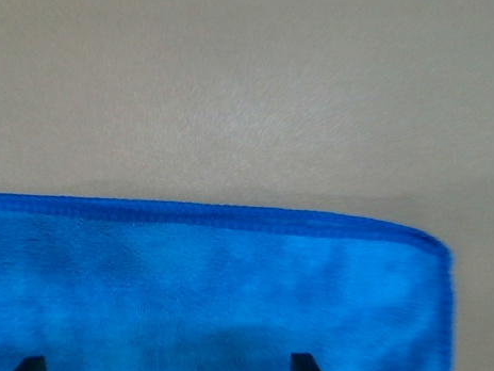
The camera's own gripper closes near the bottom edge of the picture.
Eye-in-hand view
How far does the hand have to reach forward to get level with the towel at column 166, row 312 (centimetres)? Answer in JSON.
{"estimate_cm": 2.4}
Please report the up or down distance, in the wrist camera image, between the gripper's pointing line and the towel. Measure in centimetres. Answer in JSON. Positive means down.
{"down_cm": -1.2}
